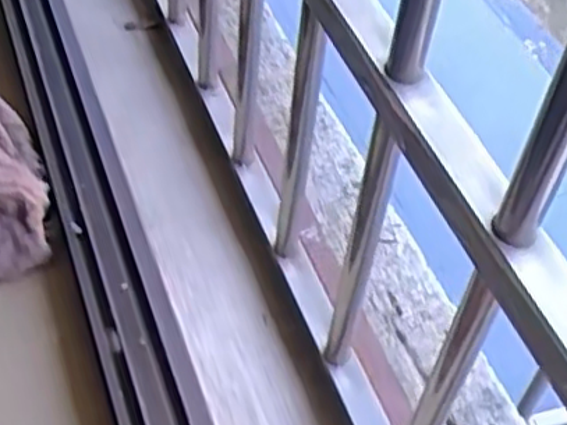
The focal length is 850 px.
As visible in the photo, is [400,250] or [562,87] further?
[400,250]

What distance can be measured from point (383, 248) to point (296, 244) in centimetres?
59.5

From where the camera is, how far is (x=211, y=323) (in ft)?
2.240

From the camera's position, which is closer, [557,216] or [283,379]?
[283,379]

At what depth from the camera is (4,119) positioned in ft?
2.432

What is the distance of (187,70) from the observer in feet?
2.824

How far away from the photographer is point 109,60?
93.9 centimetres

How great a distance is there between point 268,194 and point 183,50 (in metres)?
0.190

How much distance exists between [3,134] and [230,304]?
25.0cm

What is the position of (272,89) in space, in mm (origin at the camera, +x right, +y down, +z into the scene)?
(-20, -224, 1541)

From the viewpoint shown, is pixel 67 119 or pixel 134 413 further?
pixel 67 119

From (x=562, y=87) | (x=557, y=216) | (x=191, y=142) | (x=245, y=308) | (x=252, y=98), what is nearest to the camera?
(x=562, y=87)

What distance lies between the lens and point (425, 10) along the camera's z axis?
40.8 cm

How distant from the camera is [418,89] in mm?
436

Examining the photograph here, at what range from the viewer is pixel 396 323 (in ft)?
4.058

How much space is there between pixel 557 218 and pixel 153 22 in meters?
1.443

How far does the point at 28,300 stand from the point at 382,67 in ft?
1.171

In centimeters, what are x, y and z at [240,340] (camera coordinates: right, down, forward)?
(-3.4, 10.0, 66.6)

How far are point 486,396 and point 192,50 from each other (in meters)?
0.607

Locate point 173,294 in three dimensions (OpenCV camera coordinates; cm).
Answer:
(-9.1, 6.8, 69.9)

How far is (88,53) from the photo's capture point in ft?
3.081

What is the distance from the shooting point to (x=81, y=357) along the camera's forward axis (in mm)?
632

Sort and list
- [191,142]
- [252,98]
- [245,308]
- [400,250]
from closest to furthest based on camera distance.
[245,308] < [252,98] < [191,142] < [400,250]
